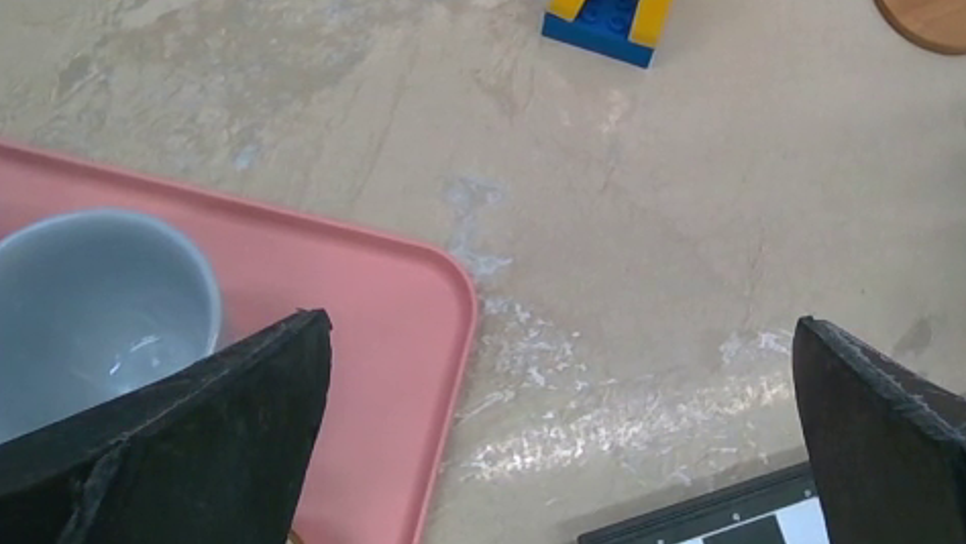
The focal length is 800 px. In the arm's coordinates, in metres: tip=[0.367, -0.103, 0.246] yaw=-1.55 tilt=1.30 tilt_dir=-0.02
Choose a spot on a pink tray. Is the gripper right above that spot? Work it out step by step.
Pink tray: at (398, 300)
Where the gripper would land: (507, 486)
Offset right in the picture ≈ -0.055 m
Offset up in the picture ≈ 0.082 m
Picture right, in the arm's axes = (cos(yaw), sin(yaw)) = (cos(-1.55), sin(-1.55)) = (0.021, -1.000)
Picture up, in the arm's axes = (-sin(yaw), cos(yaw)) = (1.000, 0.021)
Move = offset right · picture right + offset up · picture up = -0.055 · (0.021, -1.000) + 0.082 · (1.000, 0.021) = (0.081, 0.057) m
Target = tip + move = (0.367, -0.103) + (0.081, 0.057) = (0.448, -0.046) m
Distance to move = √(0.081² + 0.057²) = 0.099 m
Lined up (within 0.02 m)? 0.099 ≥ 0.02, so no
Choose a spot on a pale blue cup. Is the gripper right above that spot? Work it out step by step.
Pale blue cup: at (86, 308)
Where the gripper would land: (507, 486)
Offset right in the picture ≈ -0.165 m
Offset up in the picture ≈ 0.053 m
Picture right, in the arm's axes = (cos(yaw), sin(yaw)) = (cos(-1.55), sin(-1.55)) = (0.021, -1.000)
Picture up, in the arm's axes = (-sin(yaw), cos(yaw)) = (1.000, 0.021)
Move = offset right · picture right + offset up · picture up = -0.165 · (0.021, -1.000) + 0.053 · (1.000, 0.021) = (0.050, 0.166) m
Target = tip + move = (0.367, -0.103) + (0.050, 0.166) = (0.417, 0.063) m
Distance to move = √(0.050² + 0.166²) = 0.173 m
Lined up (within 0.02 m)? 0.173 ≥ 0.02, so no
